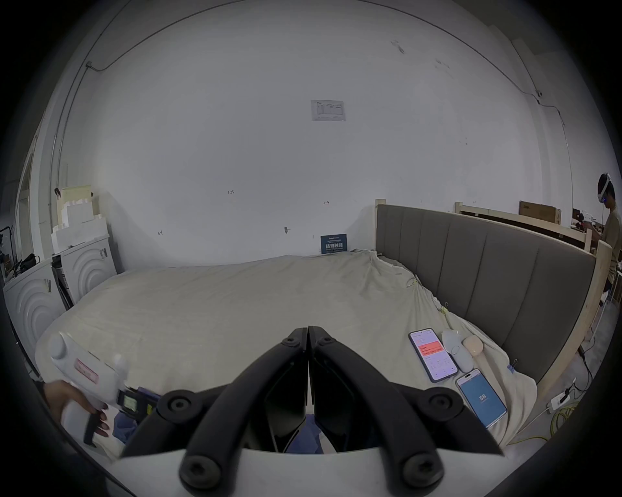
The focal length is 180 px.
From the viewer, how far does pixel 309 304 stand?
621mm

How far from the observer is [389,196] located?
1.179 meters

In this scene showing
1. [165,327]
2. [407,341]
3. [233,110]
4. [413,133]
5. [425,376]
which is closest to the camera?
[425,376]

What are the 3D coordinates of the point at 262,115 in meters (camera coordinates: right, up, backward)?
(-0.314, 0.859, -0.959)

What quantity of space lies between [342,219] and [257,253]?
0.607 metres

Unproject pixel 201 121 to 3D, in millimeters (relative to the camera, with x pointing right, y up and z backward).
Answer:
(-749, 877, -912)

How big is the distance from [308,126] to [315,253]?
0.846 metres

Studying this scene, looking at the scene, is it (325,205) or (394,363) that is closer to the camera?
(394,363)

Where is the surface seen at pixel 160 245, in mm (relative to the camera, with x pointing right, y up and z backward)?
(-1160, 28, -1107)

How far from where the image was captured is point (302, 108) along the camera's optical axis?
38.19 inches

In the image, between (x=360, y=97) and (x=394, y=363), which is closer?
(x=394, y=363)

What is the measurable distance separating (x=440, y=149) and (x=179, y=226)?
2.084 m

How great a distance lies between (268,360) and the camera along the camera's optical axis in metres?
0.068

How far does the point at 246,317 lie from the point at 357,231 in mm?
919

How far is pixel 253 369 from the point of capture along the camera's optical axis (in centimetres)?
6.1

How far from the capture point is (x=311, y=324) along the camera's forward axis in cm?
51.9

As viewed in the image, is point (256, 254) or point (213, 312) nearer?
point (213, 312)

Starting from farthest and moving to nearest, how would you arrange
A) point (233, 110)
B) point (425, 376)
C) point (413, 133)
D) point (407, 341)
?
point (413, 133), point (233, 110), point (407, 341), point (425, 376)

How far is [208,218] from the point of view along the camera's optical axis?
1103 millimetres

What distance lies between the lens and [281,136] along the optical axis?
1014 mm

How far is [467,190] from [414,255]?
1.229 m

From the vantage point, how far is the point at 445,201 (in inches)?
48.01

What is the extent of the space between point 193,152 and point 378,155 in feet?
4.138
